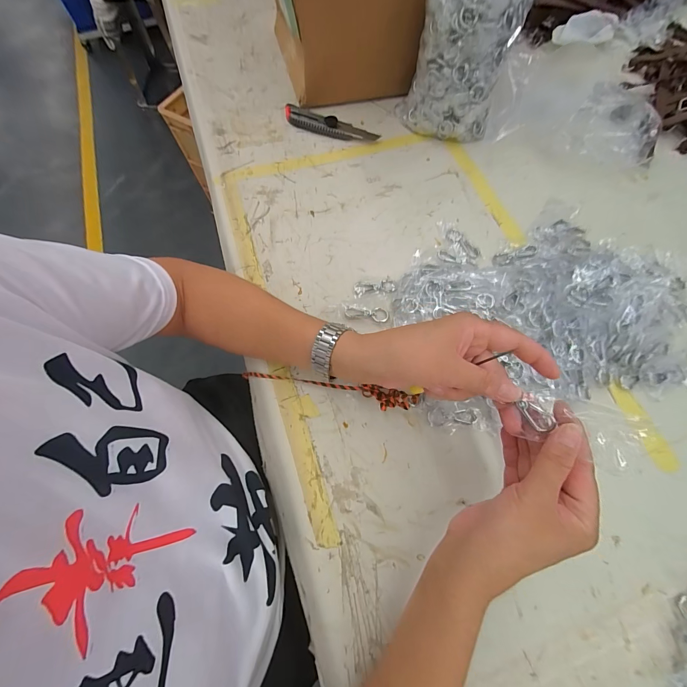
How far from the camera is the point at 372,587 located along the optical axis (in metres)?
0.318

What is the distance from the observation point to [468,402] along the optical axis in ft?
1.259

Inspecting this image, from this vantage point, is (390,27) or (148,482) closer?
(148,482)

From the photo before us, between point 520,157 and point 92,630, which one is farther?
point 520,157

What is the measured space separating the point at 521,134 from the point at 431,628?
68.0 centimetres

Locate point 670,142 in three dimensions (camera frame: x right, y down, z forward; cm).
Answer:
(55.0, -33.8, 55.2)

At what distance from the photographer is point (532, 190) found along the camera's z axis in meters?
0.540

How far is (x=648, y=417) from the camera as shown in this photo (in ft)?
1.251

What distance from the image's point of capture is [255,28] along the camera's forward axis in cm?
67.4

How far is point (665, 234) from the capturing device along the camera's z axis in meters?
0.493

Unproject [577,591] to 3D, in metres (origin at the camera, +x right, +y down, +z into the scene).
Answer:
(0.228, 0.242, 0.319)

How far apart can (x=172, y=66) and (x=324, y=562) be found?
2.492m

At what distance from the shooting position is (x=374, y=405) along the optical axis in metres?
0.389

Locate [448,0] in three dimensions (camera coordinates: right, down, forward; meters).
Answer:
(0.134, -0.437, 0.419)

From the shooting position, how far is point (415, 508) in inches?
13.69

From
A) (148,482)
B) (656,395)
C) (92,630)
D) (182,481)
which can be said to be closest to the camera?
(92,630)

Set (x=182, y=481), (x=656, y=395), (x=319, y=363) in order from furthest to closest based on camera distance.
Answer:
1. (x=656, y=395)
2. (x=319, y=363)
3. (x=182, y=481)

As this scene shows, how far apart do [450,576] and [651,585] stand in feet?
0.815

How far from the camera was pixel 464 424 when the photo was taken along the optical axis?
0.379 m

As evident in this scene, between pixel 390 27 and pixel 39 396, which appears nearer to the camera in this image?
pixel 39 396

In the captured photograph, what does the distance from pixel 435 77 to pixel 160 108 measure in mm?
974

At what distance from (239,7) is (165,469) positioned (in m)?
0.999

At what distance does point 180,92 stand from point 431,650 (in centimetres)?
143.0
